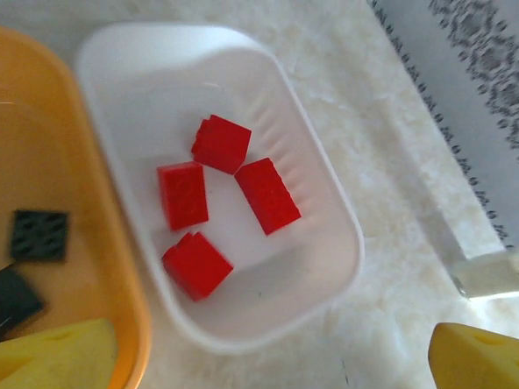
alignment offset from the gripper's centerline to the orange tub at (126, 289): left by 8.2 cm, down by 5.2 cm
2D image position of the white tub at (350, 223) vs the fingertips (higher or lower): higher
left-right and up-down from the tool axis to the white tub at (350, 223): right by 6.3 cm, down by 5.8 cm
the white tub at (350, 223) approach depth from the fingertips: 17.9 cm
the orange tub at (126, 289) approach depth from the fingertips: 8.6 cm
